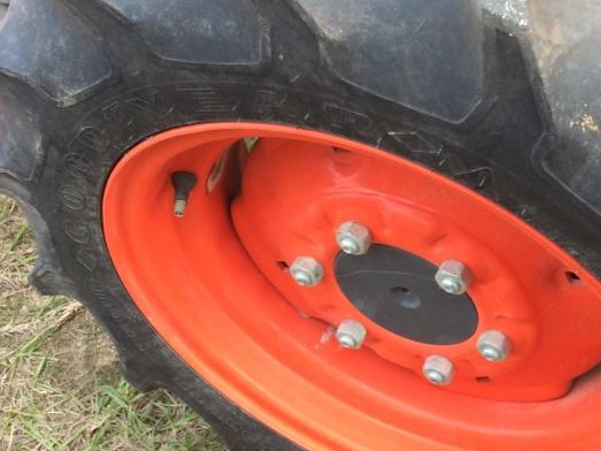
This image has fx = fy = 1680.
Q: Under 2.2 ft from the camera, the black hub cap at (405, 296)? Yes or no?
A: no
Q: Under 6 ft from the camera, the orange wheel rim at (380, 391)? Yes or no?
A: yes
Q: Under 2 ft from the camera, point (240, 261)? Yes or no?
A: no
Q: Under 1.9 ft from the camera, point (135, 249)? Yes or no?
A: no
